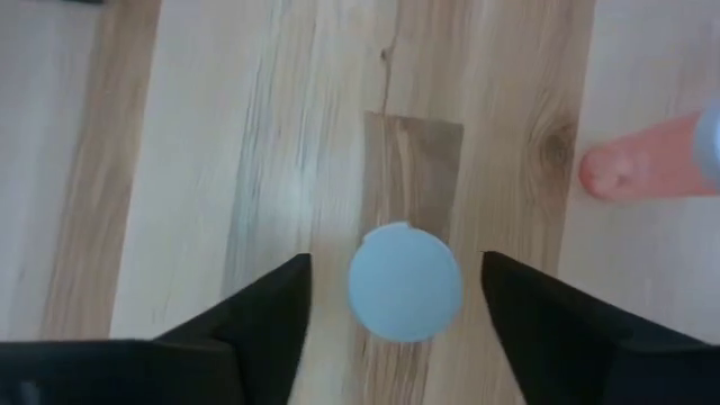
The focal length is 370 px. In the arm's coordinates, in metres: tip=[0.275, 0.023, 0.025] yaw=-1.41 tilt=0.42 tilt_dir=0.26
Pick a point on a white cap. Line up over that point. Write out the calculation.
White cap: at (406, 280)
Spot straight below the gripper: (397, 270)
Error right in the image ≈ 0.001 m
Error up in the image ≈ 0.000 m
Image right, in the arm's axes = (cos(yaw), sin(yaw)) = (cos(-1.41), sin(-1.41)) = (0.160, -0.987)
Image up, in the arm's axes = (-sin(yaw), cos(yaw)) = (0.987, 0.160)
Move = error right × image right + error up × image up = 0.001 × (0.160, -0.987) + 0.000 × (0.987, 0.160) = (0.000, -0.001) m
Target = tip + move = (0.275, 0.023) + (0.000, -0.001) = (0.275, 0.022) m
Length of the move = √(0.000² + (-0.001)²) = 0.001 m
Lined up to begin with (within 0.02 m)? 0.001 < 0.02, so yes
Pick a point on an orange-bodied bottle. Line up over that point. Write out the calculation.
Orange-bodied bottle: at (658, 163)
Spot straight below the gripper: (397, 270)
Error right in the image ≈ 0.076 m
Error up in the image ≈ 0.030 m
Image right, in the arm's axes = (cos(yaw), sin(yaw)) = (cos(-1.41), sin(-1.41)) = (0.160, -0.987)
Image up, in the arm's axes = (-sin(yaw), cos(yaw)) = (0.987, 0.160)
Move = error right × image right + error up × image up = 0.076 × (0.160, -0.987) + 0.030 × (0.987, 0.160) = (0.042, -0.070) m
Target = tip + move = (0.275, 0.023) + (0.042, -0.070) = (0.317, -0.047) m
Length of the move = √(0.042² + (-0.070)²) = 0.082 m
Lined up to begin with (within 0.02 m)? 0.082 ≥ 0.02, so no
